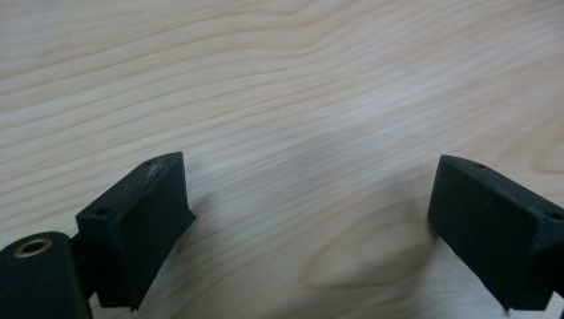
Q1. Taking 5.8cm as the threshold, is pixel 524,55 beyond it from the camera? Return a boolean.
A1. True

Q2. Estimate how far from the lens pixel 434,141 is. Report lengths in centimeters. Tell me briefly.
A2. Looks like 11.5cm.

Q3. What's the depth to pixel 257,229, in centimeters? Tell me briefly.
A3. Close to 10.0cm.

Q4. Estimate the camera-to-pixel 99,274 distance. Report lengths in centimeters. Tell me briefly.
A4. I'd estimate 6.3cm.

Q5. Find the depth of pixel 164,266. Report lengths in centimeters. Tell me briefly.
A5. 9.4cm, roughly.

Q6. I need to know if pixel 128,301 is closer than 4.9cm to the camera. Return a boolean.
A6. False

